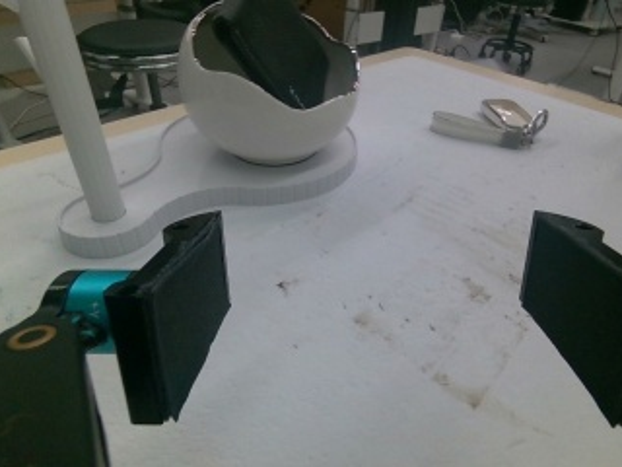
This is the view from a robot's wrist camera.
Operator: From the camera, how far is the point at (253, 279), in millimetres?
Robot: 255 mm
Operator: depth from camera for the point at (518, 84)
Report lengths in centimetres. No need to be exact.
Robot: 61 cm
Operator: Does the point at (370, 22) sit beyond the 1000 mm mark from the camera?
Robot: Yep
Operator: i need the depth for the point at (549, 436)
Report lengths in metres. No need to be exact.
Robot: 0.18 m
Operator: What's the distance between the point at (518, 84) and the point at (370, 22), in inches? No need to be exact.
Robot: 48 in
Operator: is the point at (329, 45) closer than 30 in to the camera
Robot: Yep
